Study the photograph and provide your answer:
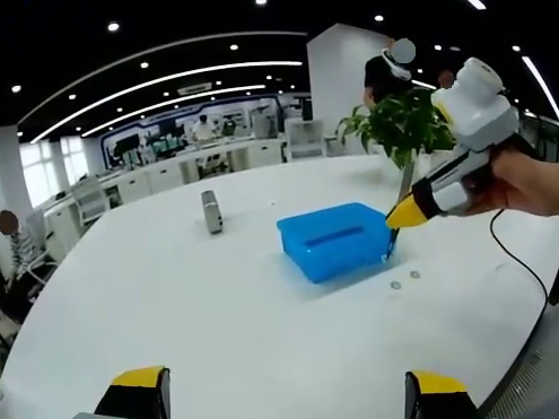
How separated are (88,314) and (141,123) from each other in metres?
5.78

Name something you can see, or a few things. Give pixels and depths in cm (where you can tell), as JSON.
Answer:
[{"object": "white worktop", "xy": [199, 324], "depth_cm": 25.6}, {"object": "blue container", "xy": [339, 239]}, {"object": "potted plant", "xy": [401, 127], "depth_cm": 58.0}]

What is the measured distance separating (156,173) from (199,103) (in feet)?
10.91

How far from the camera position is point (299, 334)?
0.750 ft

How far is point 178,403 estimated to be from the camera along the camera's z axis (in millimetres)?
154

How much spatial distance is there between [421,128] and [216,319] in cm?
70.3

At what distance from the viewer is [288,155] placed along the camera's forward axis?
2900 mm

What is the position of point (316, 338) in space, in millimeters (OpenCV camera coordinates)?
(39, 134, 221)

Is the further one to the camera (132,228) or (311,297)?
(132,228)

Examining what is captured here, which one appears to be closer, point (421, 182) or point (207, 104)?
point (421, 182)

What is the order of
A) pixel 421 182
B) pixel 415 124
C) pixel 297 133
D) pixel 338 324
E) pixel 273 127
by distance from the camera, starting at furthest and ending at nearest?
1. pixel 273 127
2. pixel 297 133
3. pixel 415 124
4. pixel 338 324
5. pixel 421 182

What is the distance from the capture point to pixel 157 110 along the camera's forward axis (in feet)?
15.59

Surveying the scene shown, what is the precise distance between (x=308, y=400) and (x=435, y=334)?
0.514ft

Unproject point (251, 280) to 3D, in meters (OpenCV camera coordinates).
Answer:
(-0.041, 0.101, 0.330)

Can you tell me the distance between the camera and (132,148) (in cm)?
455.9

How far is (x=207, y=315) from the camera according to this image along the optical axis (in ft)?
0.89

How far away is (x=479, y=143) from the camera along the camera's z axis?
145mm

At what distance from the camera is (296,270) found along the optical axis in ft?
1.12
